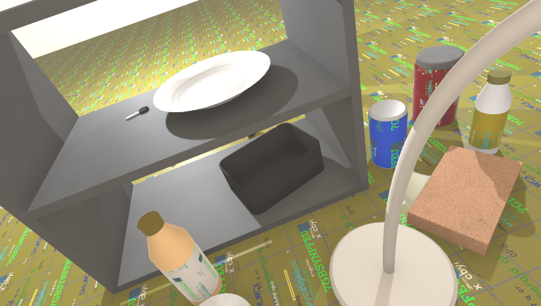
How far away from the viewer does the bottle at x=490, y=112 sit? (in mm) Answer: 485
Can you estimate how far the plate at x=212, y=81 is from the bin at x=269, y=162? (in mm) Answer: 217
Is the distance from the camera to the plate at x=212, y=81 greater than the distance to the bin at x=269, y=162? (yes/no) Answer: No.
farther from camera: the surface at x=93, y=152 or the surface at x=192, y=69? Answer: surface at x=192, y=69
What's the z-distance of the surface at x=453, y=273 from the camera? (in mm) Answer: 387
